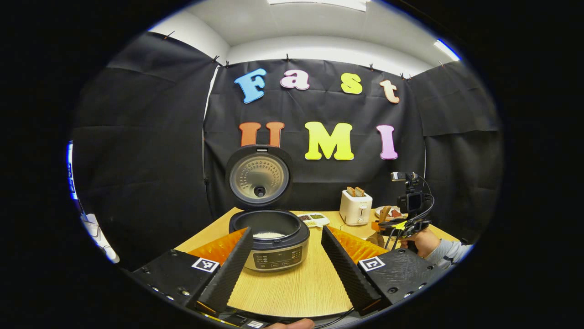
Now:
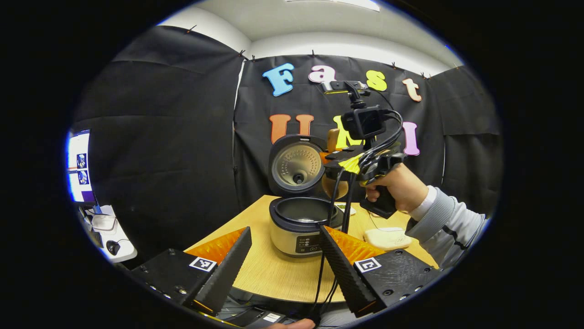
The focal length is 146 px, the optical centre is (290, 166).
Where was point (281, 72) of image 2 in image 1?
[253, 78]
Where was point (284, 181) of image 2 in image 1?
[245, 194]
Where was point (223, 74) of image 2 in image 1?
[195, 81]
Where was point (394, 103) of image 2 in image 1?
[370, 106]
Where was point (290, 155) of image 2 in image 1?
[248, 166]
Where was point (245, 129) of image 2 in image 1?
[215, 138]
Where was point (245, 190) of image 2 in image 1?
[218, 201]
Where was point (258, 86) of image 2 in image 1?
[229, 93]
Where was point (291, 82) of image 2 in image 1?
[262, 88]
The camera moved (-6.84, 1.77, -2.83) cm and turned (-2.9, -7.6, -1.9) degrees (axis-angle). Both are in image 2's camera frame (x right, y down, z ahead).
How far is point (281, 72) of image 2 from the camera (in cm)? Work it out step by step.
In image 1: (253, 78)
Lens distortion: too large to triangulate
Depth ≈ 93.2 cm
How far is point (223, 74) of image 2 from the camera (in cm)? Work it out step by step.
In image 1: (195, 81)
Lens distortion: too large to triangulate
Depth ≈ 78.1 cm
